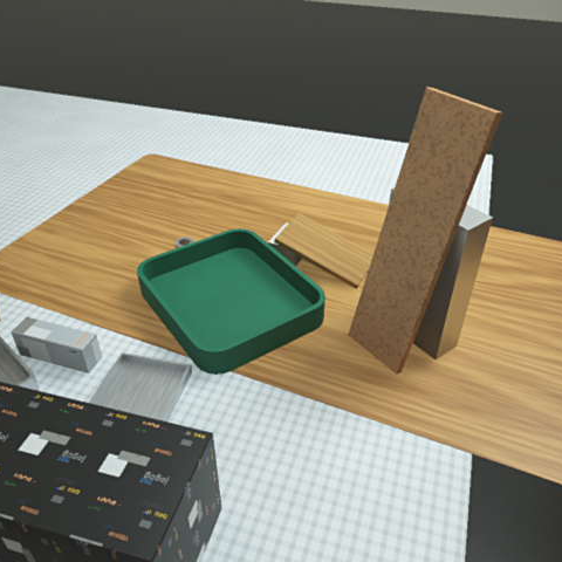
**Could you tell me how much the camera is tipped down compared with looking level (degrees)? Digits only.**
38

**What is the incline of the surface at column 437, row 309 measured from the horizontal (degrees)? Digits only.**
90

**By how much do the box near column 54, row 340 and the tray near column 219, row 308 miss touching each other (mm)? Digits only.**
63

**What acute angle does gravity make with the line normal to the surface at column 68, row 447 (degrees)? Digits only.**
0

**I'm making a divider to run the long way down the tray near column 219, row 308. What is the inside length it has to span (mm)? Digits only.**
151

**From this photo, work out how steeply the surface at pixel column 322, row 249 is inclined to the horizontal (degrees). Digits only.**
17

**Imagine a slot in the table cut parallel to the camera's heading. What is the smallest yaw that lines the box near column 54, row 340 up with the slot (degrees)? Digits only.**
72

